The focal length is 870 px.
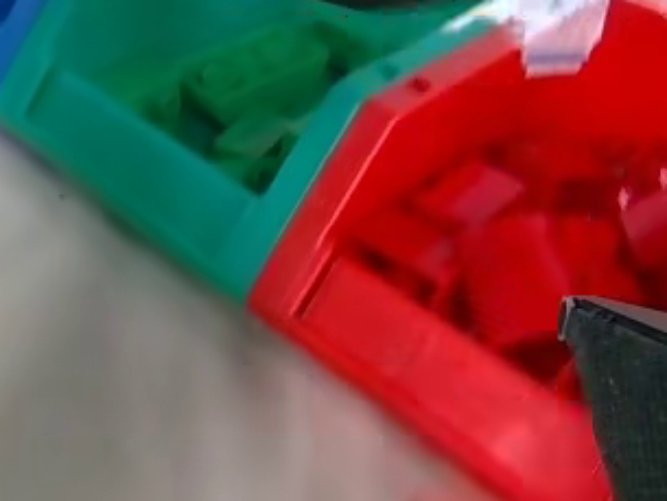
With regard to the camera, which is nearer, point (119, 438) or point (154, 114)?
point (119, 438)

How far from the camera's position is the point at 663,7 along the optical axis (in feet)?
1.033

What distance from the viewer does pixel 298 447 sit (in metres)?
0.239

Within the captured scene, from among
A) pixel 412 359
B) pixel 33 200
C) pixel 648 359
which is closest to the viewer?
pixel 648 359

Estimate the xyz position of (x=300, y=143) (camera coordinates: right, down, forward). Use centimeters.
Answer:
(-0.9, -3.0, 24.0)

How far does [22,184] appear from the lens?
304mm

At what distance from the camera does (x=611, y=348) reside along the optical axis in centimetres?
9.7

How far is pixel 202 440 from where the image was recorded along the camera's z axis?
236 mm

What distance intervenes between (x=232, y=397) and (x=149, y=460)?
32mm

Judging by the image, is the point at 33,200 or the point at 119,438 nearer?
the point at 119,438

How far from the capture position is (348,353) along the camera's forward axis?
23.4cm

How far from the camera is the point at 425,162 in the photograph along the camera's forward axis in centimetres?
26.1

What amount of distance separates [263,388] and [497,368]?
0.231ft

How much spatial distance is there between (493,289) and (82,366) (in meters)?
0.119

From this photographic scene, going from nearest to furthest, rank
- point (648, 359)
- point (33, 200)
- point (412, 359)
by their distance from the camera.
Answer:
point (648, 359) → point (412, 359) → point (33, 200)

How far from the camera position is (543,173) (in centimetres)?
28.3

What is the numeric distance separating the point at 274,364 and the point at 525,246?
0.080 m

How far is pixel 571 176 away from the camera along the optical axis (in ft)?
0.932

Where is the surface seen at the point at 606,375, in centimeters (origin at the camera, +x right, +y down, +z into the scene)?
(3.0, 1.4, 9.8)

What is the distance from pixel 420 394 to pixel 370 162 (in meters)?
0.062

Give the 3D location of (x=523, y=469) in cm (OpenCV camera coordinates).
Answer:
(4.5, 5.3, 21.4)

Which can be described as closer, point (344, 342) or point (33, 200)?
point (344, 342)

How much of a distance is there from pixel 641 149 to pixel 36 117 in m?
0.210
